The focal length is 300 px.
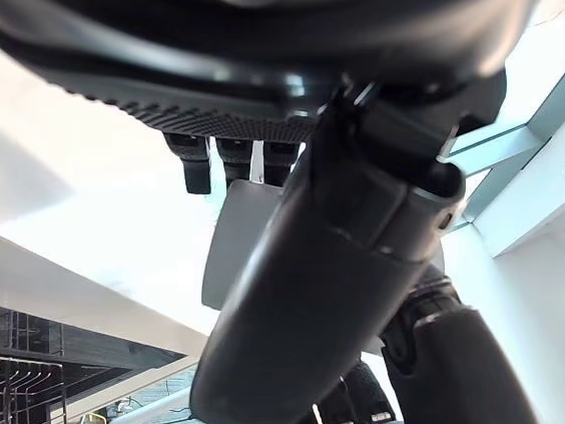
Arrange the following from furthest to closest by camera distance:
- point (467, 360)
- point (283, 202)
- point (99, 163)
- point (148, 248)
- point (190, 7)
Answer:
point (148, 248)
point (99, 163)
point (467, 360)
point (283, 202)
point (190, 7)

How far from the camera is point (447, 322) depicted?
0.295 ft

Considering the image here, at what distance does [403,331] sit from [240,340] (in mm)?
55

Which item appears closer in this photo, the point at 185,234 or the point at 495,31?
the point at 495,31

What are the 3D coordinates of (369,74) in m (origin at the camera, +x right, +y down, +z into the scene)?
(0.015, -0.024, 0.052)

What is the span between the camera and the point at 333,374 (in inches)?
2.84

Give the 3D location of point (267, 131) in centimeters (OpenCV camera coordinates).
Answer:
(-0.4, -2.0, 7.5)

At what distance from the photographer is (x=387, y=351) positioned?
0.102 m

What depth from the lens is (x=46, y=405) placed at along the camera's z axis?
1.504ft

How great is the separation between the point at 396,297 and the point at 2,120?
5.14 inches

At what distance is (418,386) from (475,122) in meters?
0.079

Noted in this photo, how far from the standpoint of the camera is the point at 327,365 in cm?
6.9

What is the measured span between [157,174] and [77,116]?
0.040 m

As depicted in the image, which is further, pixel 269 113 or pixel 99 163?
pixel 99 163

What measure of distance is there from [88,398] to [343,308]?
62.7cm

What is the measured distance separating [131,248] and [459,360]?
0.156 metres

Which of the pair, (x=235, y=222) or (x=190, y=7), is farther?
(x=235, y=222)

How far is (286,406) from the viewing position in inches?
3.15

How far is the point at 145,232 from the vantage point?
0.165 metres

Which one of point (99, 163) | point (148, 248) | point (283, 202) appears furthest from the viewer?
point (148, 248)

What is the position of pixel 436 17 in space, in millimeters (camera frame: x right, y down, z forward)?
(23, -29, 45)

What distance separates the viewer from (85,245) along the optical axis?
5.80 inches

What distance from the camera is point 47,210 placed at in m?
0.126
